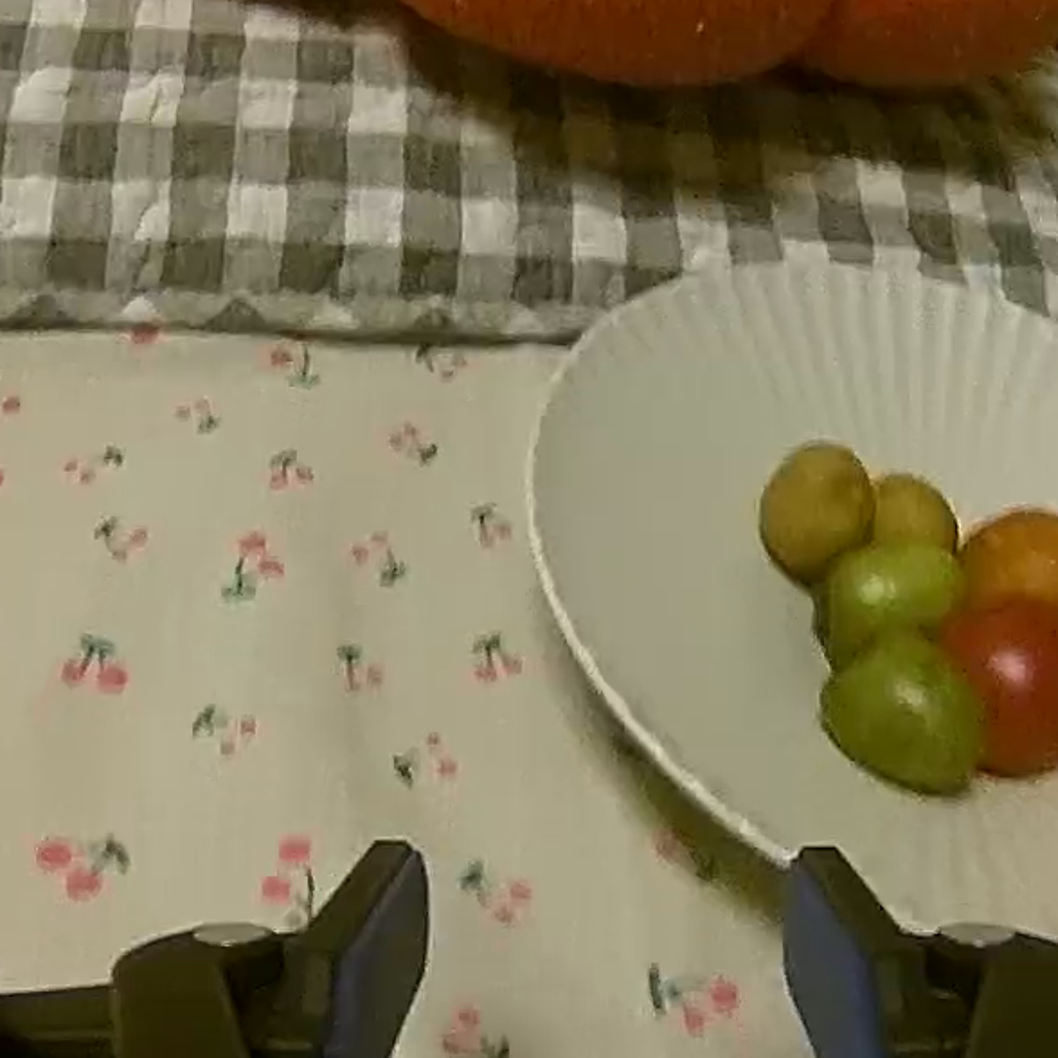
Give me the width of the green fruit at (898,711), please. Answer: About 3.4 cm
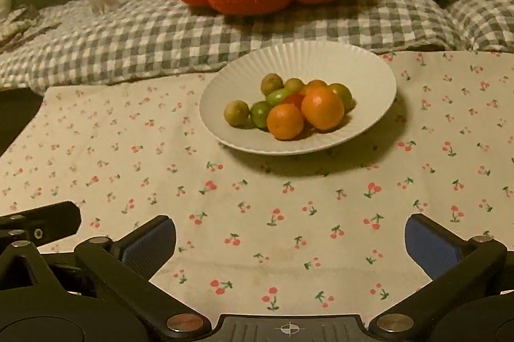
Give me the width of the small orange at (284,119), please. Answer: About 3.6 cm
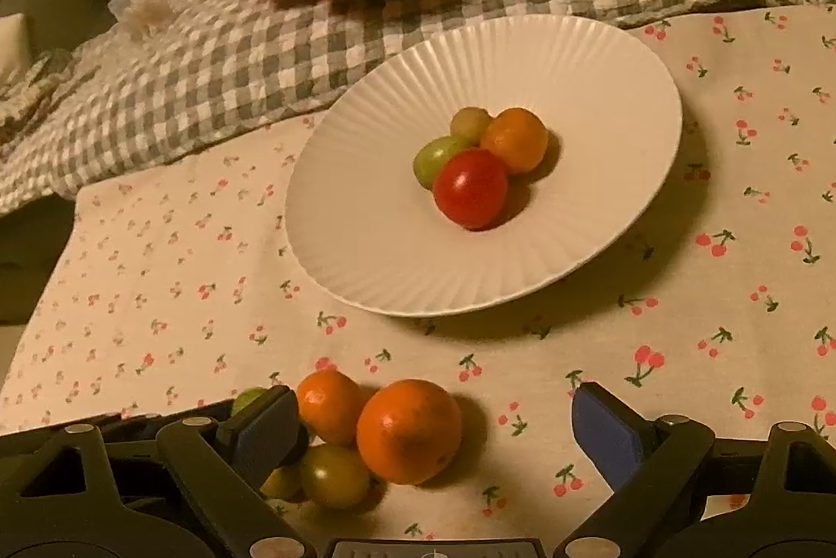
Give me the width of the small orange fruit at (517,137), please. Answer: About 3.2 cm
